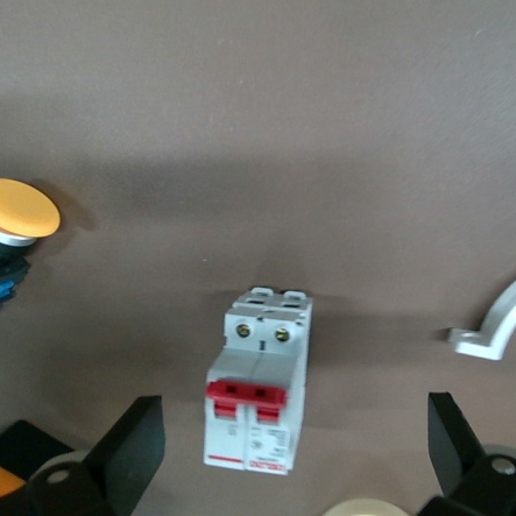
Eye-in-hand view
How far ahead of your fingertips is the circuit breaker at pixel (256,376), counting only the way the gripper faces in inches? Digits only. 0.9
gripper has to go right for the circuit breaker at pixel (256,376)? no
